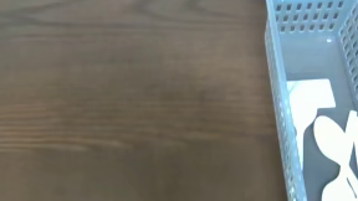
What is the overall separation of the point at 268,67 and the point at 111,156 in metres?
0.257

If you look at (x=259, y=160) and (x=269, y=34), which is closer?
(x=259, y=160)

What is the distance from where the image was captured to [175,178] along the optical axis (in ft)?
1.691

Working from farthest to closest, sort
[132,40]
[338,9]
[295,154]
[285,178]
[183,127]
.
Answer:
[132,40] > [338,9] > [183,127] > [285,178] > [295,154]

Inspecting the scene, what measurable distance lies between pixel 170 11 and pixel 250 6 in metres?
0.123

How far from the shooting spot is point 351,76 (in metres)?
0.579

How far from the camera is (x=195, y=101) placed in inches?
22.67

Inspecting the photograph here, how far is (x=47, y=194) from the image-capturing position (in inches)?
19.86

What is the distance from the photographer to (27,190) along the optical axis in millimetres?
507

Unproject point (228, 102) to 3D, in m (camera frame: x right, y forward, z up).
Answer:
(0.066, 0.575, -0.004)

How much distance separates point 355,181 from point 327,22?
233 mm

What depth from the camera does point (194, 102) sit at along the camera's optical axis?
22.67 inches

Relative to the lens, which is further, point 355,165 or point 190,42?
point 190,42

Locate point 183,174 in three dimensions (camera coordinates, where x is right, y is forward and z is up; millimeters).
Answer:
(5, 519, -96)

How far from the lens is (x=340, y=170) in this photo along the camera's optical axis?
0.514m

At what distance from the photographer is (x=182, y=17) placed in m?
0.658

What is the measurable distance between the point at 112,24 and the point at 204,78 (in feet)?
0.589

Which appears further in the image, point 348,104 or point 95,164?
point 348,104

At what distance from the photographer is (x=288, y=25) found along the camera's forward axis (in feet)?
2.011

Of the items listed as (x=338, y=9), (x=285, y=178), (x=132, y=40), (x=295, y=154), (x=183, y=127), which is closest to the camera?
(x=295, y=154)

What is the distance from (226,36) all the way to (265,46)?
58 millimetres

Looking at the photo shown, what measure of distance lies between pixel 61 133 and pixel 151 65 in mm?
167

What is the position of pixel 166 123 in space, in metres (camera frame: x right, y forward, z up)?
(-0.019, 0.558, -0.032)
